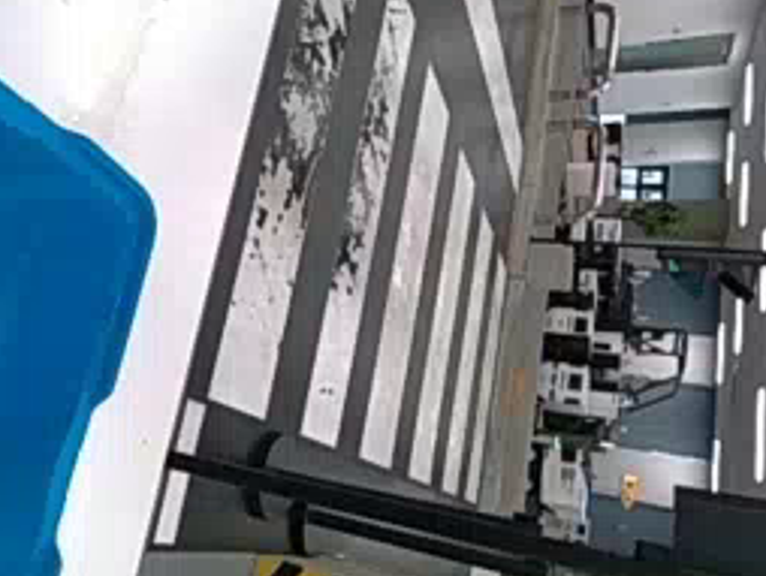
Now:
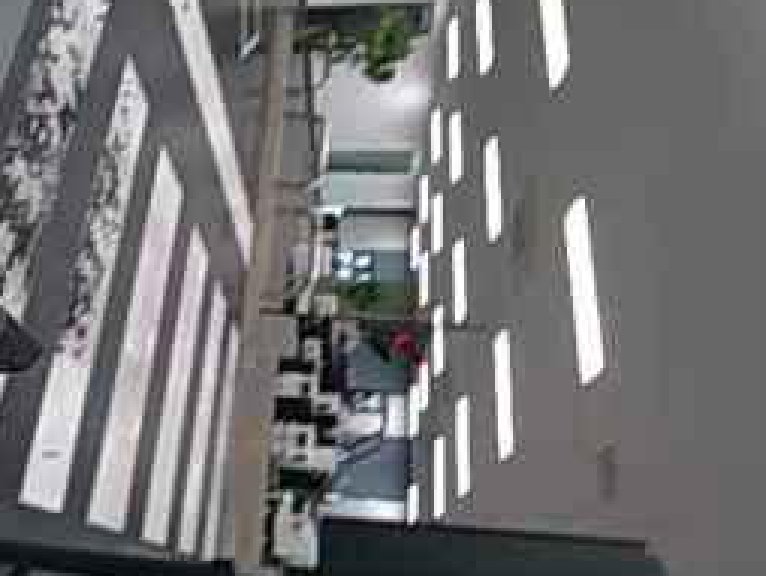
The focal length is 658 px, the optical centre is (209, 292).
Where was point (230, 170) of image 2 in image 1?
[499, 81]
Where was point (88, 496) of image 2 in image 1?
[360, 433]
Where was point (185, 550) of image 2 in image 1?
[449, 489]
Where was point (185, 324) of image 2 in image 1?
[451, 257]
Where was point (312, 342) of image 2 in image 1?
[589, 273]
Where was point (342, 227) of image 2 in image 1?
[626, 138]
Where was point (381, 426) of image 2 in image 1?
[677, 371]
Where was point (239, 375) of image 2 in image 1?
[505, 312]
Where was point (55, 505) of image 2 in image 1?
[331, 440]
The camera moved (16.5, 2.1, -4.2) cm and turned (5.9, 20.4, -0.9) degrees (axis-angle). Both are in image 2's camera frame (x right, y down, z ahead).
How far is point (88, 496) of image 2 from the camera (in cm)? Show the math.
In image 1: (360, 433)
Lens distortion: small
Corrected for the turn = (360, 433) rotated by (-5.9, -20.4, 0.9) degrees = (121, 504)
Shift in x = 121 - 88 = 33 px
Pixels from centre = 121 - 209 = -88 px
Depth = (focal length × move right - pixels from centre × move ahead) / shift = (658 × 16.5 - (-88) × (-4.2)) / 33 = (10857 - 369.6) / 33 = 10487.4 / 33 = 317.8 cm
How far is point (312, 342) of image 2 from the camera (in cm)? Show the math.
In image 1: (589, 273)
Lens distortion: small
Corrected for the turn = (589, 273) rotated by (-5.9, -20.4, 0.9) degrees = (321, 343)
Shift in x = 321 - 312 = 9 px, too small to triangulate
Depth ≈ 977.2 cm
